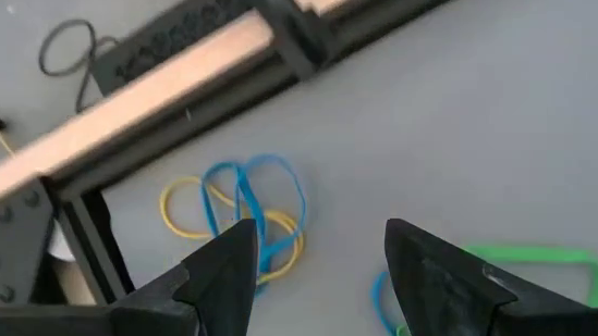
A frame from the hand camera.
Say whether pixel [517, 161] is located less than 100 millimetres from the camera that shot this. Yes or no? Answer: no
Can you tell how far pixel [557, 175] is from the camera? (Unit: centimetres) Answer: 17.3 centimetres
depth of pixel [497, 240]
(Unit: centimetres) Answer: 17.7 centimetres
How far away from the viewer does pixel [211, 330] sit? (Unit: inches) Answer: 2.5 inches
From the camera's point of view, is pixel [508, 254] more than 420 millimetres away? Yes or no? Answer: no
